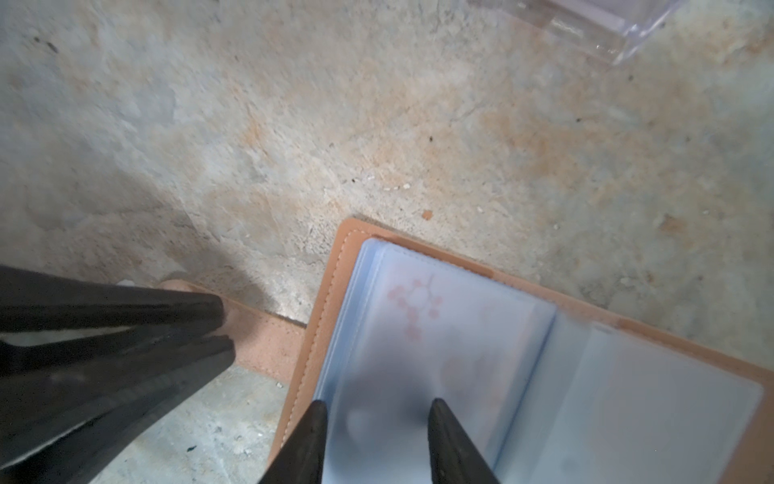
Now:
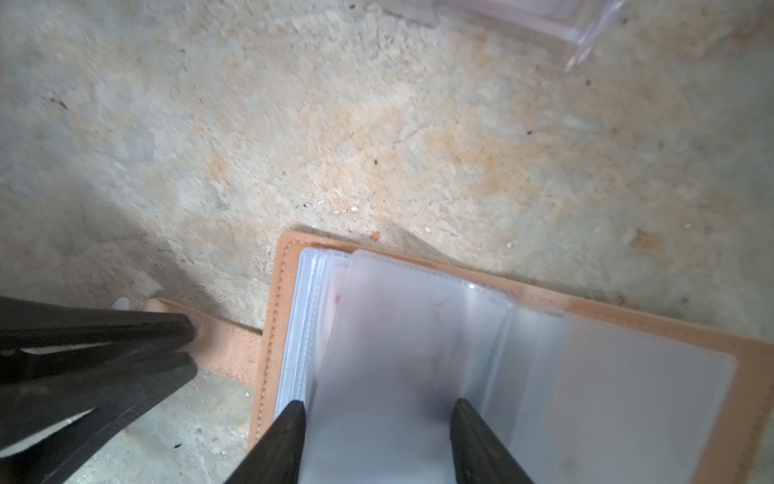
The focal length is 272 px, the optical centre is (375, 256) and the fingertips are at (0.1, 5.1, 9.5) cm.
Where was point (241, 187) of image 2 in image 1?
[281, 157]
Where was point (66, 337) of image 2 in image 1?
[87, 318]
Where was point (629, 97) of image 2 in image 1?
[664, 94]
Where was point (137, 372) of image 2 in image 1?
[182, 356]
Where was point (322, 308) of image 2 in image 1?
[374, 301]
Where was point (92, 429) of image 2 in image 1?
[119, 427]
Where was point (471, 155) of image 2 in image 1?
[524, 138]
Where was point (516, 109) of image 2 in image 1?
[567, 97]
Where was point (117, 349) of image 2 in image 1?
[136, 337]
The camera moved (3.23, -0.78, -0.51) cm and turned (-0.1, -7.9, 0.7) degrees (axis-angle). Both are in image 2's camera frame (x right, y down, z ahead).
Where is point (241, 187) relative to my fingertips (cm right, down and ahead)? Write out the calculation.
In image 1: (281, 157)
Lens distortion: small
With the camera's turn undone = (281, 157) rotated by (0.1, 7.9, -0.7) degrees = (320, 161)
Shift in x = 320 − 241 = 79 px
Pixels from centre = 320 − 375 = -55 px
Depth = (focal length × move right − pixels from centre × move ahead) / shift = (272 × 3.23 − (-55) × (-0.51)) / 79 = (878.56 − 28.05) / 79 = 850.51 / 79 = 10.8 cm
Right of the camera = (x − centre x) × depth / focal length = (241 − 375) × 10.8 / 272 = -5.3 cm
Down from the camera = (y − centre y) × depth / focal length = (187 − 256) × 10.8 / 272 = -2.7 cm
From the fingertips = (right, down, depth) − fingertips = (-5.3, -2.7, 10.8) − (0.1, 5.1, 9.5) = (-5.4, -7.8, 1.3) cm
Between the fingers? no
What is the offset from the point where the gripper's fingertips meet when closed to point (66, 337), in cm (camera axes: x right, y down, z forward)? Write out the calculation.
In image 1: (87, 318)
Lens distortion: small
With the camera's turn undone = (87, 318) rotated by (0.1, 7.9, -0.7) degrees = (158, 313)
Shift in x = 158 − 66 = 92 px
Pixels from centre = 158 − 375 = -217 px
Depth = (focal length × move right − pixels from centre × move ahead) / shift = (272 × 3.23 − (-217) × (-0.51)) / 92 = (878.56 − 110.67) / 92 = 767.89 / 92 = 8.3 cm
Right of the camera ≈ -9.4 cm
Down from the camera ≈ 2.3 cm
From the fingertips = (right, down, depth) − fingertips = (-9.4, 2.3, 8.3) − (0.1, 5.1, 9.5) = (-9.5, -2.8, -1.2) cm
Between the fingers? no
